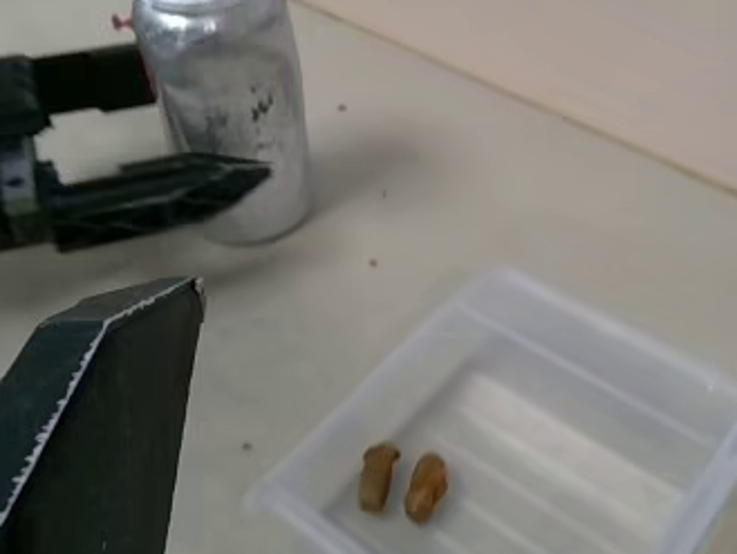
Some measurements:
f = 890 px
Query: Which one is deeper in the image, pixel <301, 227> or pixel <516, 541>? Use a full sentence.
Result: Of the pair pixel <516, 541> and pixel <301, 227>, the one farther out is pixel <301, 227>.
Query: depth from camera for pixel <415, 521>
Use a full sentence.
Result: Seen from the camera, pixel <415, 521> lies at a depth of 25.7 centimetres.
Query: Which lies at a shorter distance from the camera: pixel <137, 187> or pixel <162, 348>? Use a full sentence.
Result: Looking at pixel <137, 187> and pixel <162, 348>, the camera sits closer to pixel <162, 348>.
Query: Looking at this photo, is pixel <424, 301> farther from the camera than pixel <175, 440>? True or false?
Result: true
